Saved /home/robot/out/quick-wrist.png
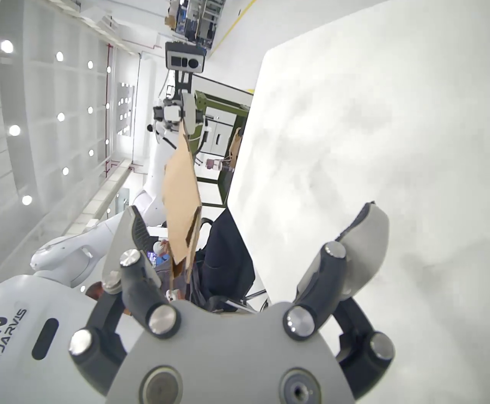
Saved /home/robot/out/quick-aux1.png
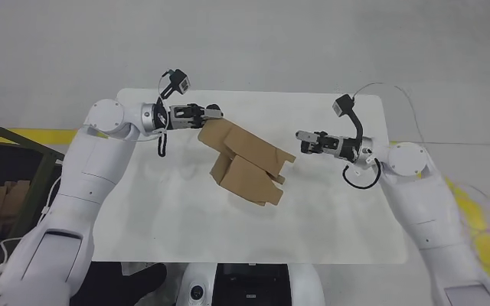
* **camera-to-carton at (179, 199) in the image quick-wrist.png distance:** 8.4 inches
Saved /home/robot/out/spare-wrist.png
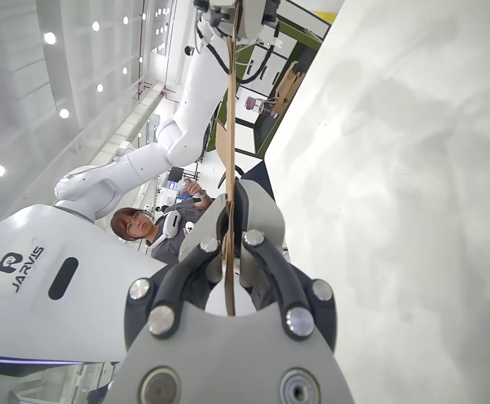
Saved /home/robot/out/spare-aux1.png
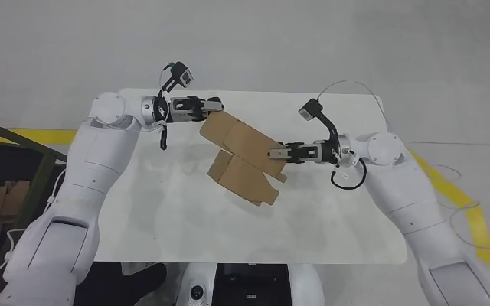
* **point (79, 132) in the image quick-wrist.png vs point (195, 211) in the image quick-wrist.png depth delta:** 201.1 inches
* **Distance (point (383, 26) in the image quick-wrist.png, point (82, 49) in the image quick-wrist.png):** 293.4 inches
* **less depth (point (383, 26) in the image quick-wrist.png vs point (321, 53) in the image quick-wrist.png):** point (383, 26) in the image quick-wrist.png
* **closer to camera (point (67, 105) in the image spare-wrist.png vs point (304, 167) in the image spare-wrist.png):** point (304, 167) in the image spare-wrist.png
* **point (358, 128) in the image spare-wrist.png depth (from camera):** 12.4 inches
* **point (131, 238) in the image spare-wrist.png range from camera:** 38.7 inches
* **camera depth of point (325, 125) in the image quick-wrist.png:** 12.8 inches
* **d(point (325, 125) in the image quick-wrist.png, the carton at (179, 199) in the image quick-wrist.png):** 11.4 inches
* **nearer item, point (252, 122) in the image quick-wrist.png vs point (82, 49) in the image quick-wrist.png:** point (252, 122) in the image quick-wrist.png
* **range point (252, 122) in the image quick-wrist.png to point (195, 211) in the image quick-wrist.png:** 21.2 inches
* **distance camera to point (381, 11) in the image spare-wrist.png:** 11.3 inches
